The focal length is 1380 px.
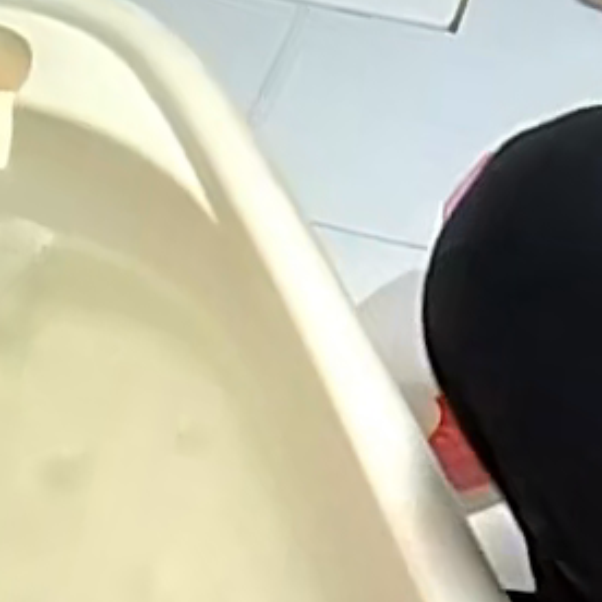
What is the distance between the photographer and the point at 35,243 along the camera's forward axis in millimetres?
822

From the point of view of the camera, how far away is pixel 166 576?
0.773 meters

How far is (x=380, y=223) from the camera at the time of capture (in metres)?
1.059

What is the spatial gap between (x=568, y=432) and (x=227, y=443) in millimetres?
433

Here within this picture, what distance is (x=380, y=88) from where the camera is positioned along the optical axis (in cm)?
104.2

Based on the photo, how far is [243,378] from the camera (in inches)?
32.72

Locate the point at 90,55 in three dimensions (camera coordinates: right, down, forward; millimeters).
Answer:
(-116, -135, 758)

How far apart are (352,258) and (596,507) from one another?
1.618 feet

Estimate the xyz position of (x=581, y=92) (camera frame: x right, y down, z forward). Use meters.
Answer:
(0.216, -0.160, 1.045)

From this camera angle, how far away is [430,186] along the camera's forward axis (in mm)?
1046

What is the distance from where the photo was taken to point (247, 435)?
32.78 inches

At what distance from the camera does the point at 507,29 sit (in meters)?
1.026

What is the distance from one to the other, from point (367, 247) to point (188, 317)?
146mm

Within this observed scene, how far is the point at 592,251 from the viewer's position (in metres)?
0.413

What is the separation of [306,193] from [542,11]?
8.91 inches

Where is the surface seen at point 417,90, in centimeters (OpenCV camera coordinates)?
(8.9, -16.0, 104.2)
